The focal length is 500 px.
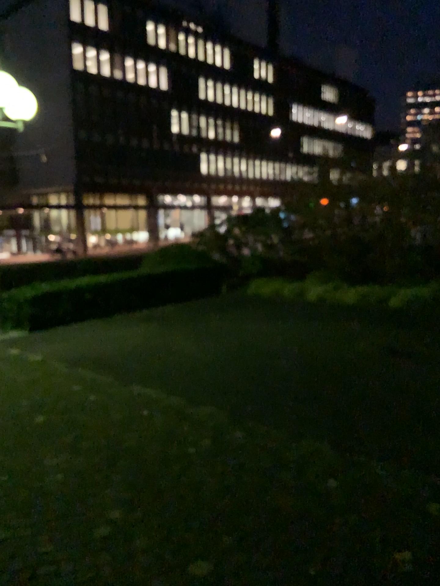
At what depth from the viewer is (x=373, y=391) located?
4504 millimetres

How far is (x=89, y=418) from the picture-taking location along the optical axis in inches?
160

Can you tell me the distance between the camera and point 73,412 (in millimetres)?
4223

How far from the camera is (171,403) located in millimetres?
4391

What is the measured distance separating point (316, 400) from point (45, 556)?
8.50ft

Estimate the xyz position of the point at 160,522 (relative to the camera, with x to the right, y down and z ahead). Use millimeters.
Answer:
(-308, 1236, 2611)

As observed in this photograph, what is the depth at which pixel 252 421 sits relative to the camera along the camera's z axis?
3926 mm

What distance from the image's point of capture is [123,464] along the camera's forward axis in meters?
3.26

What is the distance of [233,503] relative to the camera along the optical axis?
2758 millimetres

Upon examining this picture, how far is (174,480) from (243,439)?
2.35 feet

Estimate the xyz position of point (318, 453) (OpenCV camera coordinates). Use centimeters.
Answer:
(67, 112, 333)

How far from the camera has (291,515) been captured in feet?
8.65

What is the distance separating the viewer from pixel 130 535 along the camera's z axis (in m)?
2.51

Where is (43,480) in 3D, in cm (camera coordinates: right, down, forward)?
(-108, 120, 307)
